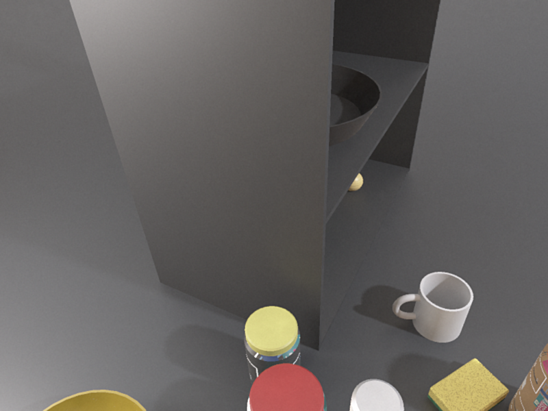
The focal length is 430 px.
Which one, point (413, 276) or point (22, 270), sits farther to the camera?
point (22, 270)

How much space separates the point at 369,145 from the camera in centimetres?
60.7

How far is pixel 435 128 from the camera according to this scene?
113.5cm

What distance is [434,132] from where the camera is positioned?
111.9 centimetres

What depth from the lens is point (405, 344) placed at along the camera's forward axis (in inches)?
25.33

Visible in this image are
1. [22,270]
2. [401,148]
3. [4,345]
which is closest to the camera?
[4,345]

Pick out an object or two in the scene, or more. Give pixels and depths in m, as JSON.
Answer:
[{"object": "jar", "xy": [270, 340], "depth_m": 0.525}, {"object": "sponge", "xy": [468, 390], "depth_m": 0.560}, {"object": "mug", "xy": [433, 316], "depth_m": 0.614}]

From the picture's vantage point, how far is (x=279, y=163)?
18.13 inches

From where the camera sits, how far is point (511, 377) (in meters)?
0.595

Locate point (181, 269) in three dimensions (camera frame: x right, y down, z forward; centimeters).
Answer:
(-15.0, 10.4, 69.7)

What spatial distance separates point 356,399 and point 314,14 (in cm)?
37.3

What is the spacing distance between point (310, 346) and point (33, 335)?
1.450 ft

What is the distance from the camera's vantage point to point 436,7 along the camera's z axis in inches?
30.22

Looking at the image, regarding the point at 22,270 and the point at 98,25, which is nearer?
the point at 98,25

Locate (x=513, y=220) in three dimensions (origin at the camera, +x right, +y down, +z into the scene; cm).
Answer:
(47.1, 2.9, 84.4)

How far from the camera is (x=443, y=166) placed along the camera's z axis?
0.999 metres

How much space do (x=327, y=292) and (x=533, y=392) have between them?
313mm

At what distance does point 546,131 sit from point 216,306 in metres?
0.953
